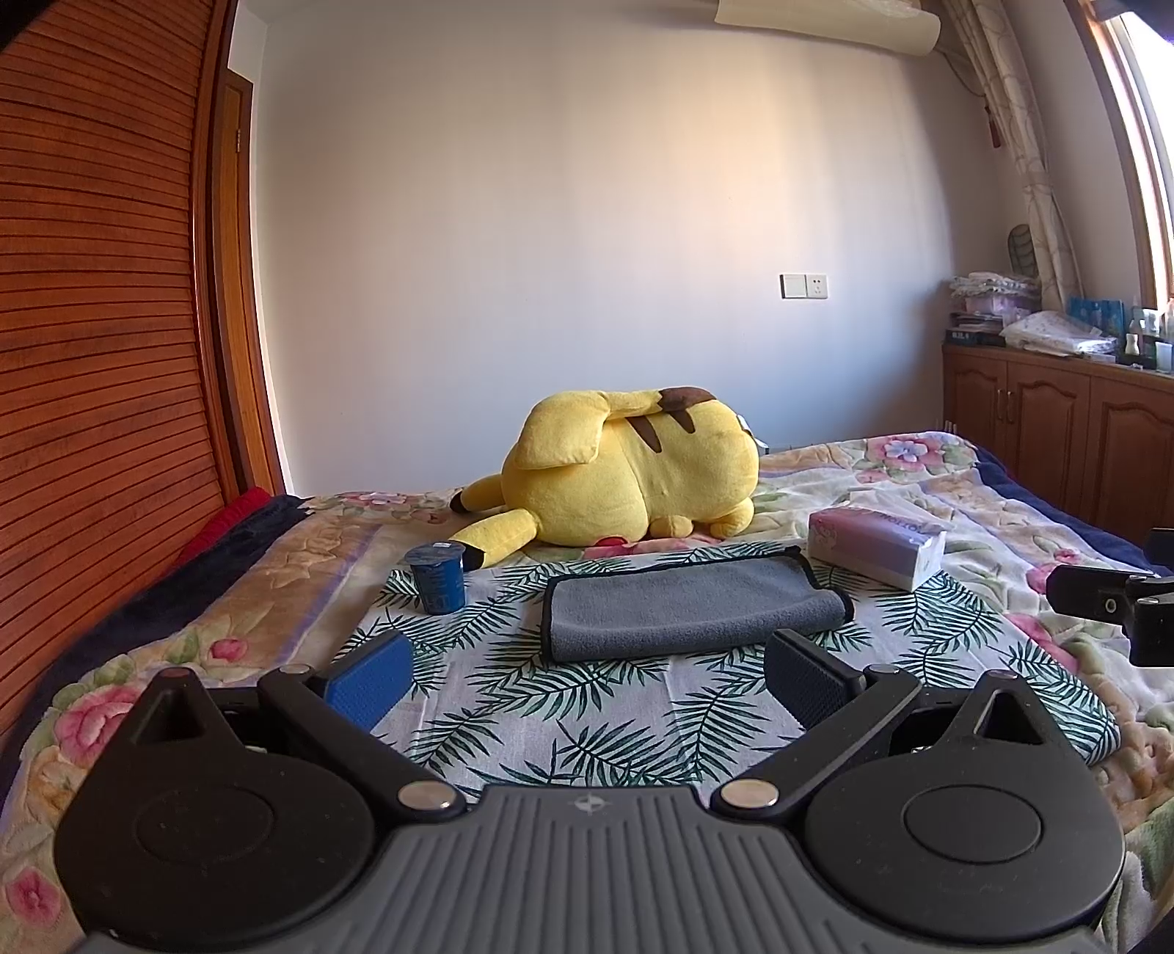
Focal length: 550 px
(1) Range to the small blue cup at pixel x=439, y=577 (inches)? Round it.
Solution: 22 in
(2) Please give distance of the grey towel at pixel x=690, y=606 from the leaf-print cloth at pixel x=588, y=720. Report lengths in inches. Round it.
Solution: 7 in
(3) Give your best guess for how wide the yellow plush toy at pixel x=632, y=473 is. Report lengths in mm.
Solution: 205 mm
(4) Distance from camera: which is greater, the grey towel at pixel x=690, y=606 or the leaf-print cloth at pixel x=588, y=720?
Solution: the grey towel
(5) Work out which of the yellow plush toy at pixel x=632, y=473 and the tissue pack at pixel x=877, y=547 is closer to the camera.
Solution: the tissue pack
